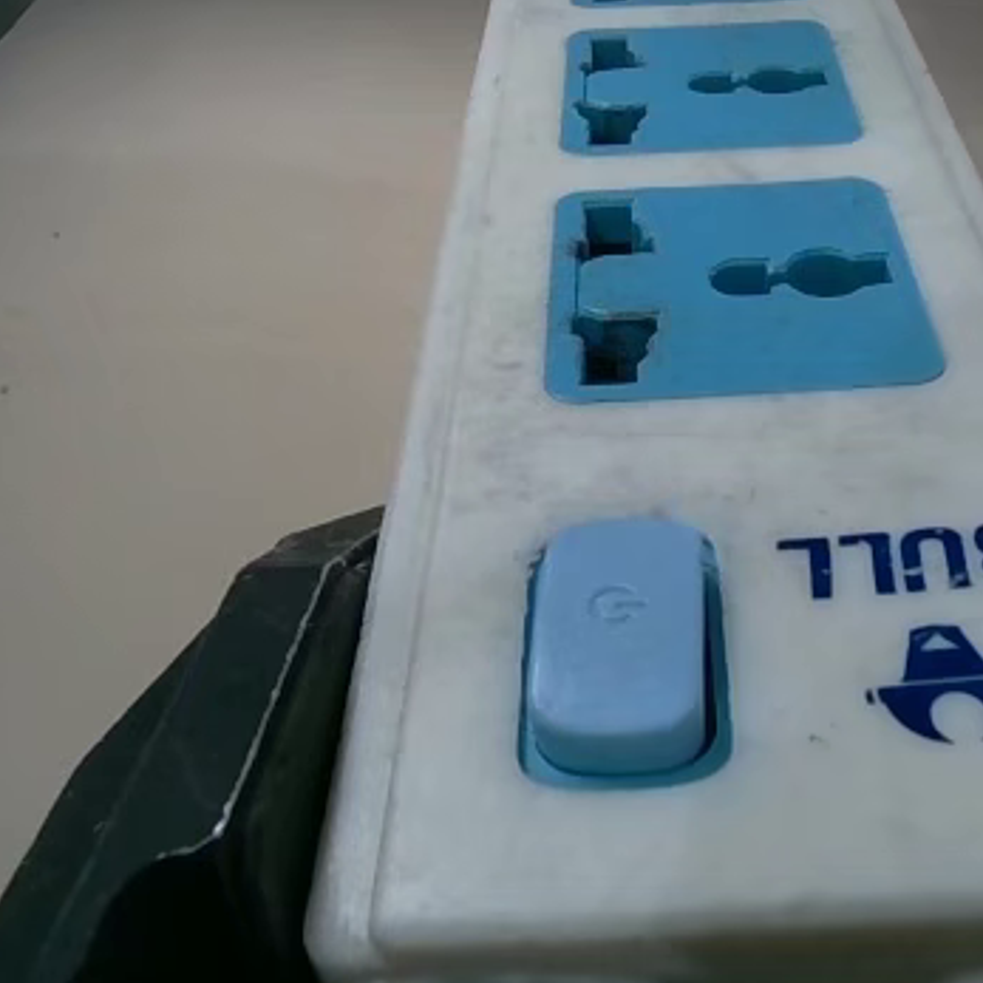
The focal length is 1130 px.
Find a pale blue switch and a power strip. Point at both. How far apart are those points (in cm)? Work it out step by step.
Pale blue switch: pixel (618, 678), depth ≈ 6.5 cm
Power strip: pixel (788, 692), depth ≈ 6.7 cm
Gap in the image plane ≈ 1.0 cm
Depth gap = 6.7 - 6.5 = 0.2 cm
Distance = sqrt(gap in the image plane^2 + depth gap^2) = sqrt(1.0^2 + 0.2^2) = 1.0 cm
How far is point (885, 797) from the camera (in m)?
0.063
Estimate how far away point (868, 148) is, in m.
0.116
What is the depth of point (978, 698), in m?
0.066
